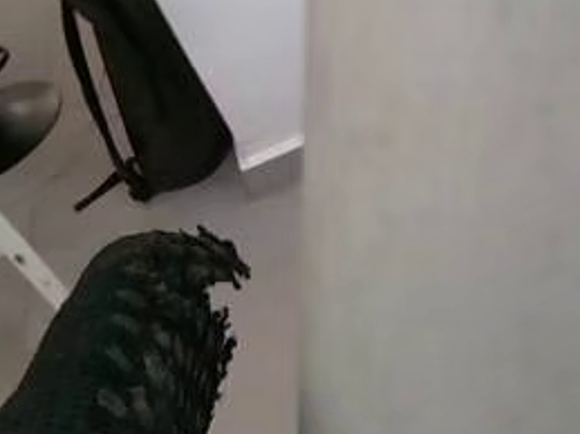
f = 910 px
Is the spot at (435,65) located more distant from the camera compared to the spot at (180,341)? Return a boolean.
False
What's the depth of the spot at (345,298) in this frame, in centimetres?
6.8 centimeters
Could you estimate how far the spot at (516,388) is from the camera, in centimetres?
6.2 centimeters
